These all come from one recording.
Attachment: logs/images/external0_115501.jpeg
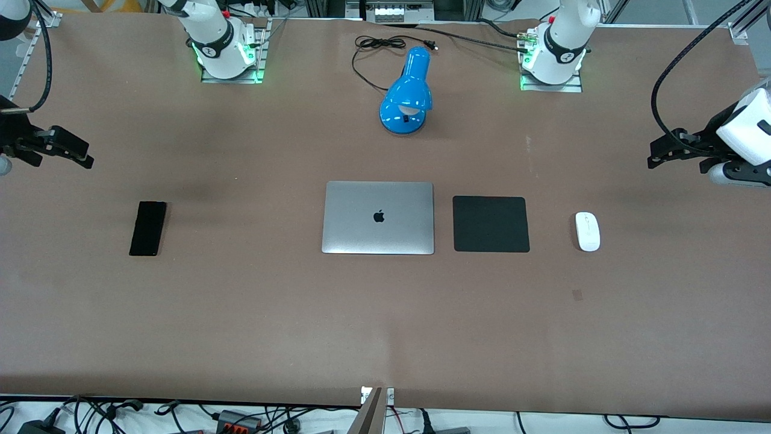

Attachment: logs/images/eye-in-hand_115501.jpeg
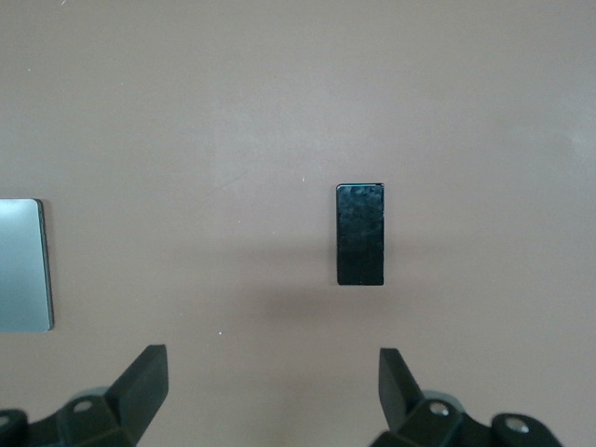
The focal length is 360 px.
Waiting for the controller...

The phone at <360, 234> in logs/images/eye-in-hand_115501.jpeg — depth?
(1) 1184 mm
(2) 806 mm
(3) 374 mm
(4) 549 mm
4
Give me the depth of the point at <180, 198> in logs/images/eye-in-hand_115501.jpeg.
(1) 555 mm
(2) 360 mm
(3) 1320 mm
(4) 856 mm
1
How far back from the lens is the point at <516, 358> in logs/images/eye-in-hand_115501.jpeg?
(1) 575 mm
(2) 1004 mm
1
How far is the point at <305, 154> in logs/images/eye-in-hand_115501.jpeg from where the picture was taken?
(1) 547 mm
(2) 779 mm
1
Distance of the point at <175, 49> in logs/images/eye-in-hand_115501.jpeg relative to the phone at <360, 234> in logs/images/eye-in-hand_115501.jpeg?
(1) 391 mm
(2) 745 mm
1
